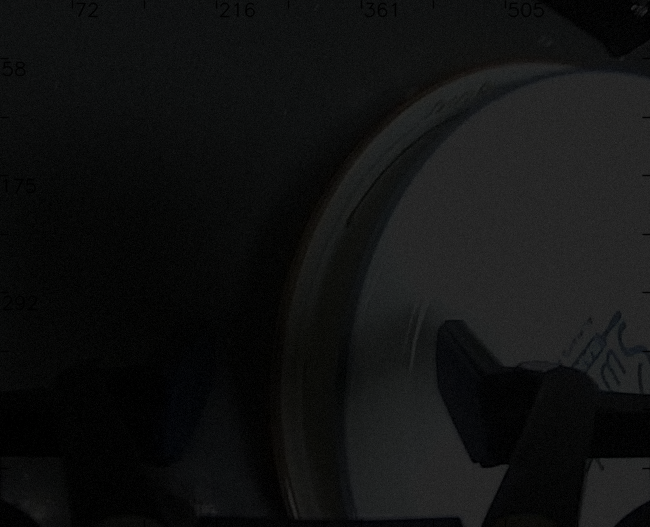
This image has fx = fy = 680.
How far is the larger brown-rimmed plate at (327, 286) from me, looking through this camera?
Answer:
16.1 centimetres
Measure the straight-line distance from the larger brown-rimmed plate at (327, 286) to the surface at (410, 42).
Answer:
10.9 centimetres
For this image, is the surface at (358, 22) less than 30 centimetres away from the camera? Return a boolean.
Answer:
true
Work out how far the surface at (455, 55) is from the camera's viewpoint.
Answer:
23.1 centimetres
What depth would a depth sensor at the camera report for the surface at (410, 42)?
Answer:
22.7 centimetres
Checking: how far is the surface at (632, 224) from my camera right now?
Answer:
20.2 centimetres
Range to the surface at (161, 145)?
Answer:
19.2 centimetres
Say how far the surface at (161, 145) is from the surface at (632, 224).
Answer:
14.8 centimetres
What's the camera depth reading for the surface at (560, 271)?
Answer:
19.8 centimetres
